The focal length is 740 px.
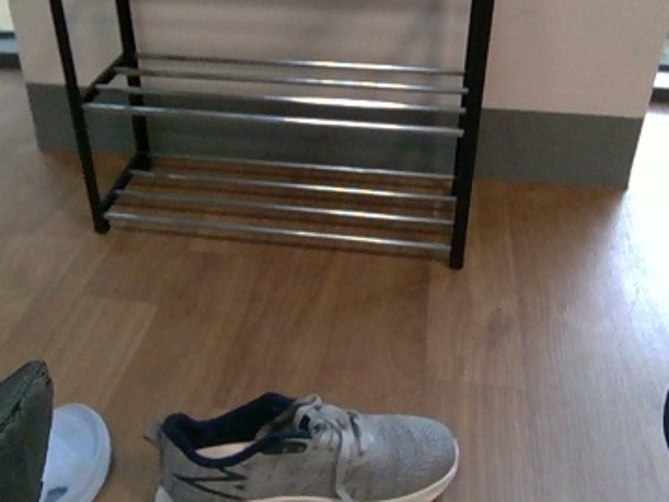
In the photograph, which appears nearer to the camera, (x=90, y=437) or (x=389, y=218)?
(x=90, y=437)

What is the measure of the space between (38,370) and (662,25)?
1122mm

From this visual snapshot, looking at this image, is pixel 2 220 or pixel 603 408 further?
pixel 2 220

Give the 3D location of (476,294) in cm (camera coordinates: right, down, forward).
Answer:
(17.8, 5.4, 94.4)

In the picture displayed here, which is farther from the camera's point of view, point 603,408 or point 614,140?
point 614,140

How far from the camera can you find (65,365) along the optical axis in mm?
829

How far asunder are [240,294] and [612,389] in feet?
1.461

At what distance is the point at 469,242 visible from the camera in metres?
1.039

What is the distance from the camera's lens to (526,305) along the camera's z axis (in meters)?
0.928

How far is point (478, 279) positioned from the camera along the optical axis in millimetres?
970

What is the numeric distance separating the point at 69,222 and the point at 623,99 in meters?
0.844

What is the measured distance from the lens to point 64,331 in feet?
2.875

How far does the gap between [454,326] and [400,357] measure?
3.42 inches

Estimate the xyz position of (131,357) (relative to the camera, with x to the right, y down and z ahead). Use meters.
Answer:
(-0.233, 0.122, 0.843)

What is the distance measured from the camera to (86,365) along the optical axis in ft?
2.723

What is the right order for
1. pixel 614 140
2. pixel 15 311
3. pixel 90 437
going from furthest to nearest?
1. pixel 614 140
2. pixel 15 311
3. pixel 90 437

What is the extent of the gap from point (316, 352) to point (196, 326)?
15.2 cm

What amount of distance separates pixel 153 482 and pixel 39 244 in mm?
459

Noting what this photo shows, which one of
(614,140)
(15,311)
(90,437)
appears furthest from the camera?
(614,140)

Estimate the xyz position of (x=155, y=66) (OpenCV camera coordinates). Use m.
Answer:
(-0.296, -0.305, 1.198)

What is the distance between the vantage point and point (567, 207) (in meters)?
1.127

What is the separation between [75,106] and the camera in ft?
3.362

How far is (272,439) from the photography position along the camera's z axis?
0.672 m
